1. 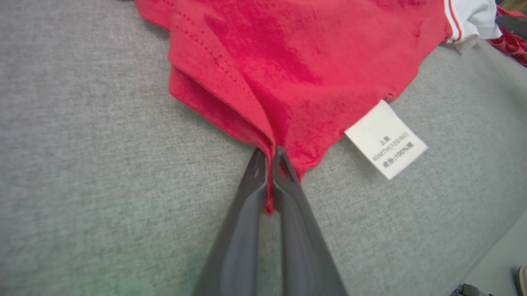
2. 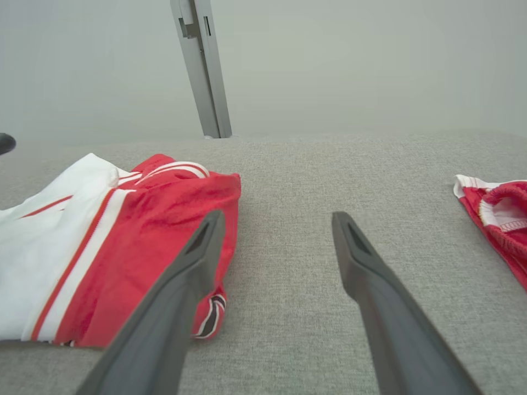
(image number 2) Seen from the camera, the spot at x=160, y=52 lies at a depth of 59 centimetres.
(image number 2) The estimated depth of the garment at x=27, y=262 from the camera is 17 centimetres.
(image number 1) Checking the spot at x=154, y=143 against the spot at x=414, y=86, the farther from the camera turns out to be the spot at x=414, y=86.
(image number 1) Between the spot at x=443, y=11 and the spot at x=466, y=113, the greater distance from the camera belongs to the spot at x=443, y=11.
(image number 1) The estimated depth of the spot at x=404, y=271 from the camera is 9 centimetres.
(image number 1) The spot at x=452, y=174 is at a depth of 12 centimetres.
